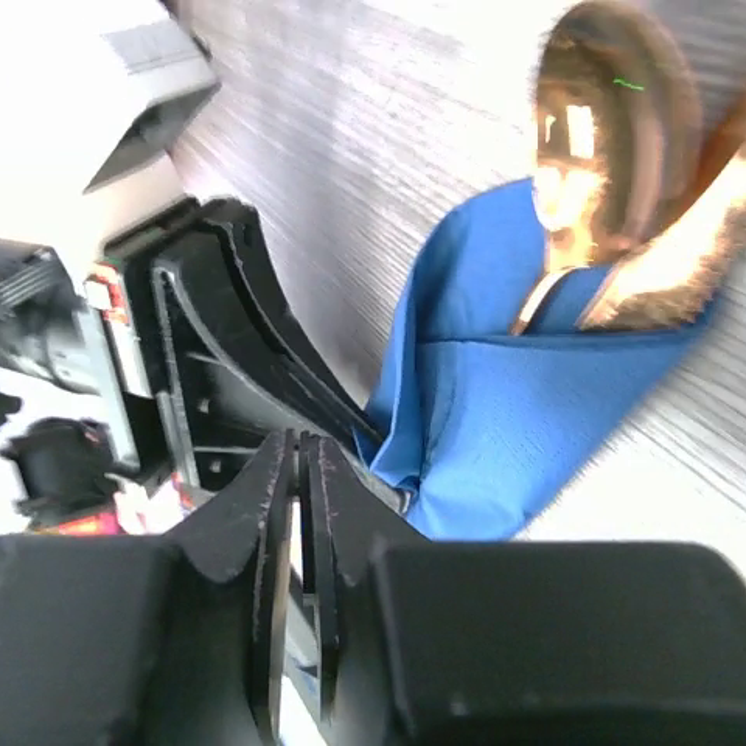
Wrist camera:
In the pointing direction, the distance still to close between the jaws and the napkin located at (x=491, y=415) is 2.2 cm.
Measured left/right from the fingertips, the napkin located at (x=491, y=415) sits 5.6 cm to the right.
